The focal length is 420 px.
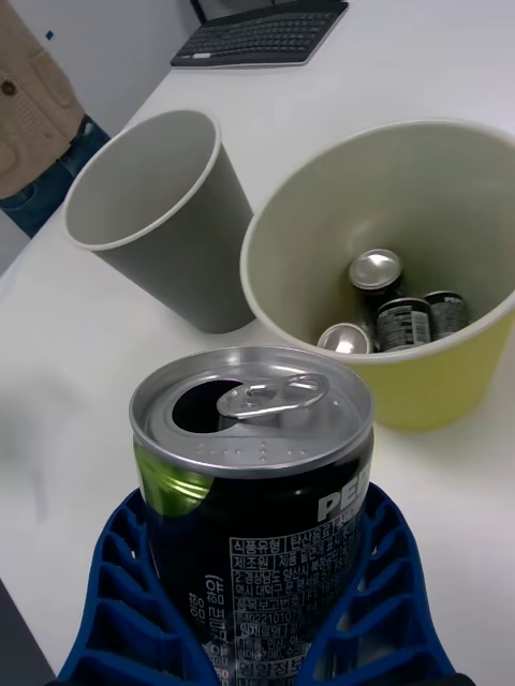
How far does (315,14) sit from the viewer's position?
0.878 metres

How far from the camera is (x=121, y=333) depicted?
690mm

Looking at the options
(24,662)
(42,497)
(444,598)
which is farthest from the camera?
(42,497)

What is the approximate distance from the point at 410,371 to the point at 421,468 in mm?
201

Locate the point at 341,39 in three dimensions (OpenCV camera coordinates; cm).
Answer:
(17.4, -60.5, 81.9)

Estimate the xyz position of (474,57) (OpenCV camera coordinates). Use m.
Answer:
(0.343, -0.448, 0.645)

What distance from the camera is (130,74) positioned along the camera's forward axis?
1384 millimetres

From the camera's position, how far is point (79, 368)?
0.695 metres

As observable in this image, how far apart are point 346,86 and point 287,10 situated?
0.358 meters

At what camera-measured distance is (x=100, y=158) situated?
52.0cm

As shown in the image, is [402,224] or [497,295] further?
[402,224]

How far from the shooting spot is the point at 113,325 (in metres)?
0.709

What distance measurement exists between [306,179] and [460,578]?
36.9cm

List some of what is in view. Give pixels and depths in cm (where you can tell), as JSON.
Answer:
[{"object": "can", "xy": [259, 471]}, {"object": "gray bin", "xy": [177, 268], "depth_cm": 46.1}, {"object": "dark keyboard", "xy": [263, 33], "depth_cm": 92.6}, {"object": "green bin", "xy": [461, 375], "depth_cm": 29.0}]

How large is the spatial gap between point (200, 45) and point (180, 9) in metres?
0.578

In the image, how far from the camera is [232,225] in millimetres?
469

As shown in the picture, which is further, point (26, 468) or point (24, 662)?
point (26, 468)

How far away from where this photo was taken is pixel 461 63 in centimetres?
65.1
